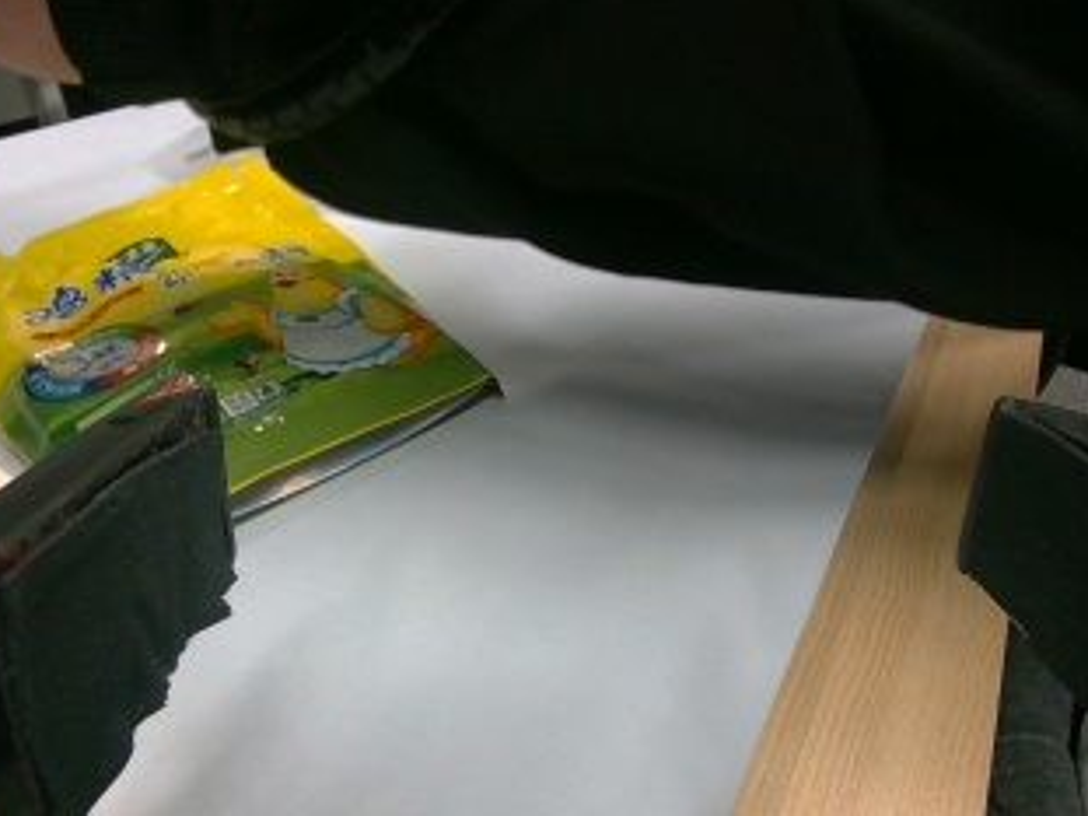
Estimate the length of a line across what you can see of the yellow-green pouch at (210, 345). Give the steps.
Physical size ≈ 14.2 cm
Endpoints: (2, 432), (387, 273)
Size in pixels = √((387 − 2)² + (432 − 273)²) = 417 px
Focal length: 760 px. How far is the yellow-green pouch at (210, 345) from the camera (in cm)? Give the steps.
Depth = focal length × physical size / size in pixels = 760 × 14.2 / 417 = 25.9 cm
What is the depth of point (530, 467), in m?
0.239
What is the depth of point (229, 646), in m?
0.183
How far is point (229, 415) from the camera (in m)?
0.223
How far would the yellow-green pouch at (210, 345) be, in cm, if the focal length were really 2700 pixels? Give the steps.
Depth = focal length × physical size / size in pixels = 2700 × 14.2 / 417 = 91.9 cm
